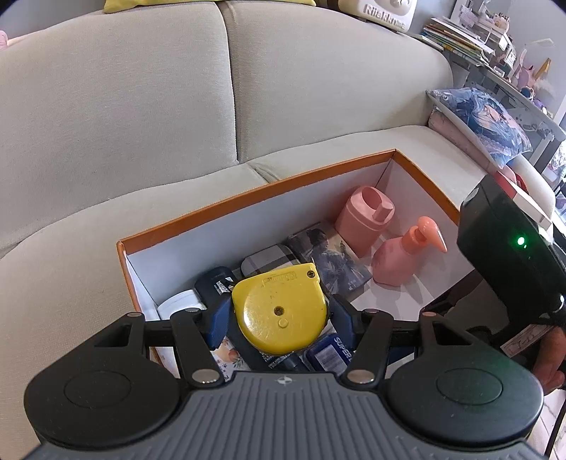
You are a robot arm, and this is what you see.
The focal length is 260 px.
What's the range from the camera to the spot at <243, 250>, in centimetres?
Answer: Approximately 23.5cm.
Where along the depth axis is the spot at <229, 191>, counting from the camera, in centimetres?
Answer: Approximately 34.7cm.
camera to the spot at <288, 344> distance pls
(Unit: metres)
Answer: Approximately 0.120m.
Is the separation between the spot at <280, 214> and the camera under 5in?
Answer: No.
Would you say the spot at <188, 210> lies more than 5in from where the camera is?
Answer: Yes.
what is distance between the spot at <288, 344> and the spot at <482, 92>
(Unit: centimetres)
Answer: Approximately 90.0cm.
